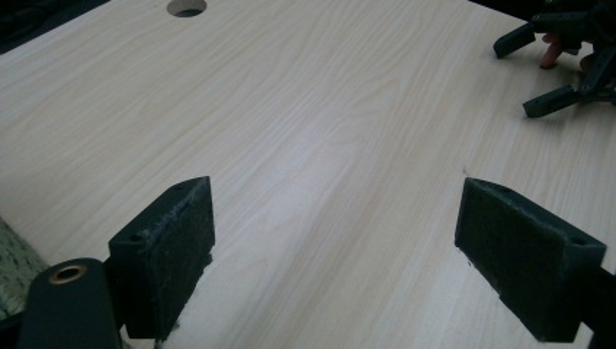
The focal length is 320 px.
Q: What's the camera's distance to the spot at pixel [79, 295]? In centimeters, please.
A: roughly 5.5 cm
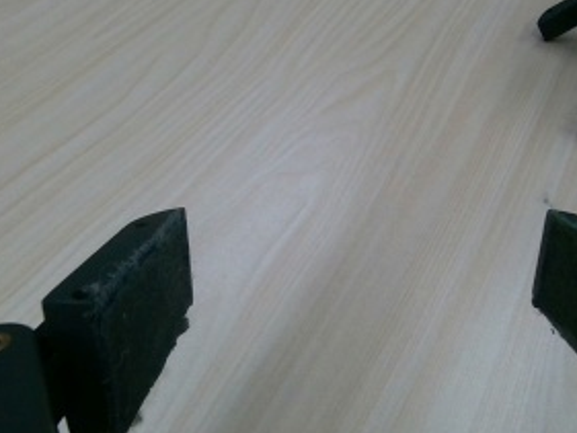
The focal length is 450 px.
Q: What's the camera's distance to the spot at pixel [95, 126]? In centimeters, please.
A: roughly 27.5 cm
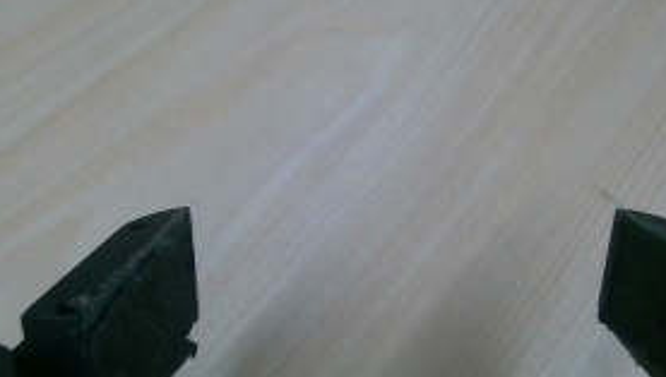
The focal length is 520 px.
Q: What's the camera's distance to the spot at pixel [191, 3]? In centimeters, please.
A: roughly 17.1 cm
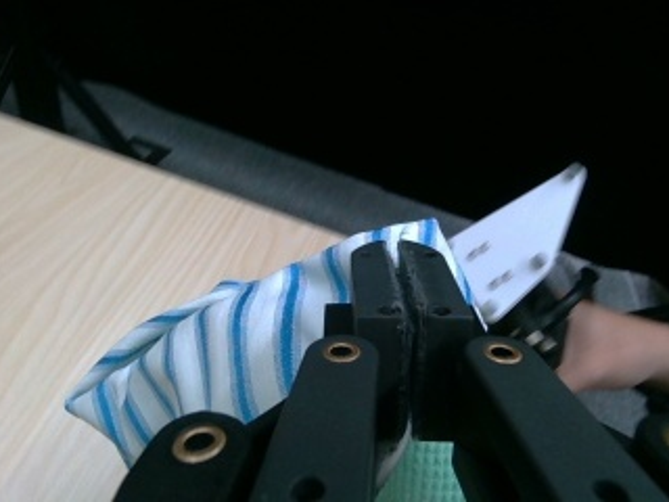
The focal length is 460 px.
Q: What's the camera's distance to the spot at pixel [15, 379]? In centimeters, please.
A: roughly 25.8 cm
